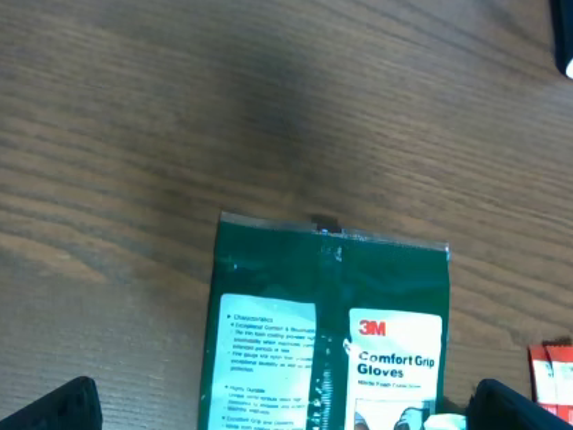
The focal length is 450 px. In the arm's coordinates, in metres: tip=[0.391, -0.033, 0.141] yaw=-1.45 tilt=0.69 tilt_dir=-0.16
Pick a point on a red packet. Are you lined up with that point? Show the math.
Red packet: at (555, 360)
Spot straight below the gripper: (216, 366)
Offset right in the image ≈ 0.207 m
Offset up in the image ≈ 0.002 m
Image right, in the arm's axes = (cos(yaw), sin(yaw)) = (cos(-1.45), sin(-1.45)) = (0.121, -0.993)
Image up, in the arm's axes = (-sin(yaw), cos(yaw)) = (0.993, 0.121)
Move = offset right * image right + offset up * image up = 0.207 * (0.121, -0.993) + 0.002 * (0.993, 0.121) = (0.027, -0.205) m
Goal = tip + move = (0.391, -0.033) + (0.027, -0.205) = (0.418, -0.238) m
Length of the move = sqrt(0.027^2 + (-0.205)^2) = 0.207 m
Lined up (within 0.02 m)? 0.207 >= 0.02, so no
